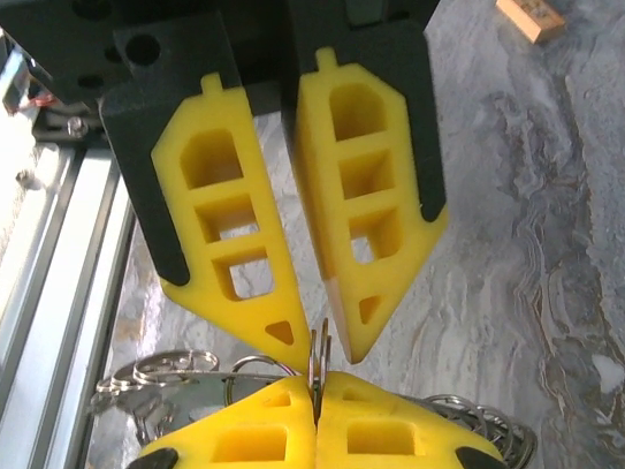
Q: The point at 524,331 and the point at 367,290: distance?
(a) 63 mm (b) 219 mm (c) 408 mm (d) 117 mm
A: (b) 219 mm
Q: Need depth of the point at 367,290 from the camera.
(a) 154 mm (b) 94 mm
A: (b) 94 mm
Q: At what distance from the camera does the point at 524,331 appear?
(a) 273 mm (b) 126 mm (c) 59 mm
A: (a) 273 mm
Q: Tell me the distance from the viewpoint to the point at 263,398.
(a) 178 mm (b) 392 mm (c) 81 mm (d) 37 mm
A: (c) 81 mm
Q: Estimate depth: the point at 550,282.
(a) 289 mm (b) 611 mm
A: (a) 289 mm
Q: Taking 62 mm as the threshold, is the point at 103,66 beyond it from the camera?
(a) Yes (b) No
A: (a) Yes
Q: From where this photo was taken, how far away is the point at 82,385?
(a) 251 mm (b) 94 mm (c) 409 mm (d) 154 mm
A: (a) 251 mm
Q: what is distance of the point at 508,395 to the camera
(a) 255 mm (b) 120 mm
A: (a) 255 mm
